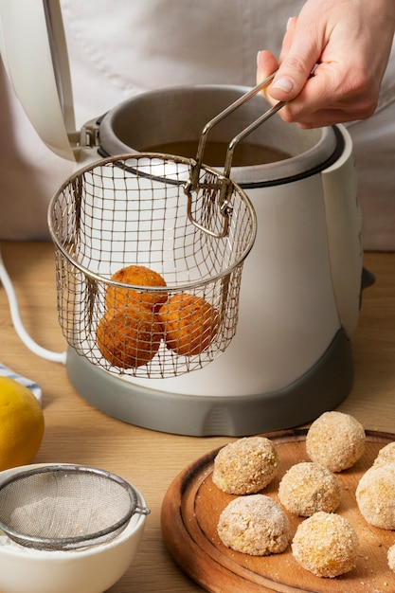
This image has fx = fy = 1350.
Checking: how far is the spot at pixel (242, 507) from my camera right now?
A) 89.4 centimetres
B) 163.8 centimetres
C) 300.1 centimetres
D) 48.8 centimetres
A
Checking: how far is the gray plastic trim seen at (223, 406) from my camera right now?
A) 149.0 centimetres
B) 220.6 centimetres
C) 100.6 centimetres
C
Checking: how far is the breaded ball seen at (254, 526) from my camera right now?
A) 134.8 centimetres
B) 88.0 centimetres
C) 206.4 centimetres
B
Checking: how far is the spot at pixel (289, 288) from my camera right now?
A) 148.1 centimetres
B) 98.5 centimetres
B
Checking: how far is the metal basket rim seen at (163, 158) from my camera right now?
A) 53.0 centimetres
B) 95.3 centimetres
B
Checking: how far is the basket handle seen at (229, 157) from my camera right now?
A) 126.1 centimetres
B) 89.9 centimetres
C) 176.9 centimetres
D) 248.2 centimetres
B
